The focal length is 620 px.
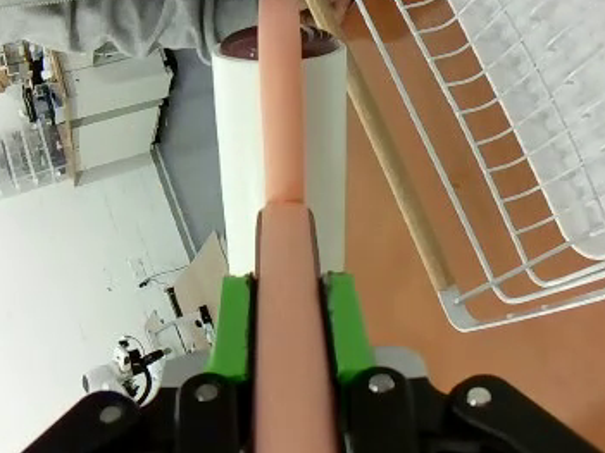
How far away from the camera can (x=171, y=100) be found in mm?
4874

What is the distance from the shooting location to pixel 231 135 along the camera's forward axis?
0.201 m

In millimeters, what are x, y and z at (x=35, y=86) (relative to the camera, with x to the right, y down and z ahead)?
(-2075, -1047, 4438)

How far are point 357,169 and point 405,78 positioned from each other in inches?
6.70

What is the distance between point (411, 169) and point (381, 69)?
10.9cm

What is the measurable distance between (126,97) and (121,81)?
209mm

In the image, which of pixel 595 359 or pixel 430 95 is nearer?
pixel 595 359

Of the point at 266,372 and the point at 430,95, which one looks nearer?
the point at 266,372

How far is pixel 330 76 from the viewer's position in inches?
7.79

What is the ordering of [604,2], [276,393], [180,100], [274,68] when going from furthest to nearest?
[180,100] > [604,2] > [274,68] > [276,393]

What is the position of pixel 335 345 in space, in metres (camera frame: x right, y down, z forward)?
(0.007, 0.025, 0.131)

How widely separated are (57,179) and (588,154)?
17.480 ft

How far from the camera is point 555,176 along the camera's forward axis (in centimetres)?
46.4

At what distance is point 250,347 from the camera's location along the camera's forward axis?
133 mm

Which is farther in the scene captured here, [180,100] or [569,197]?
[180,100]

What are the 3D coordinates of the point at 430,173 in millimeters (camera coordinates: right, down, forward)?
(129, -53, 618)

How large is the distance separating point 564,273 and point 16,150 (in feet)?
17.336

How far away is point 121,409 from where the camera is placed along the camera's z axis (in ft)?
0.361

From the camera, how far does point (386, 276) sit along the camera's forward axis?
762 millimetres

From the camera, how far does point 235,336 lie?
134mm

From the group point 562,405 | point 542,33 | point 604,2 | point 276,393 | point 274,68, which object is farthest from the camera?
point 562,405

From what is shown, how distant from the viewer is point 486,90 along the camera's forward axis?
50.8 cm

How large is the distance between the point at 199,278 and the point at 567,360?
2013mm
